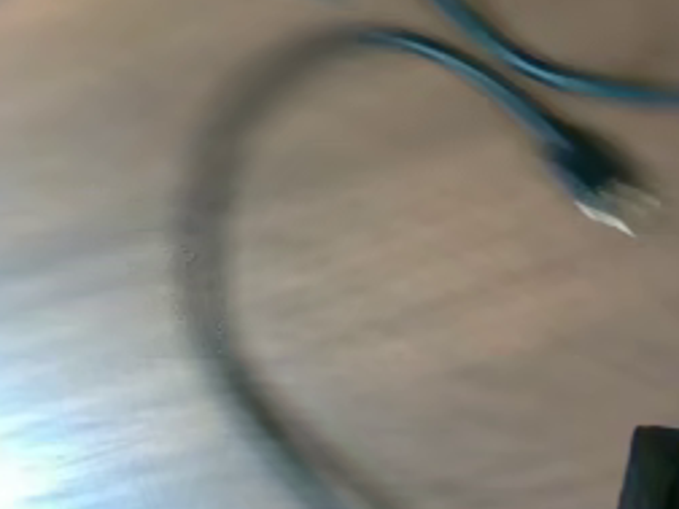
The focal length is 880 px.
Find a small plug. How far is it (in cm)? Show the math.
Pixel: (591, 165)
Edges: (561, 140), (639, 219)
Apparent size = sqrt((639 - 561)^2 + (219 - 140)^2) = 111 px
Physical size: about 2.8 cm
Distance = focal length * physical size / apparent size = 880 * 2.8 / 111 = 22.2 cm
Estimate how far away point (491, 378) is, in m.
0.225
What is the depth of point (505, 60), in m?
0.245
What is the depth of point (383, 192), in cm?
24.8
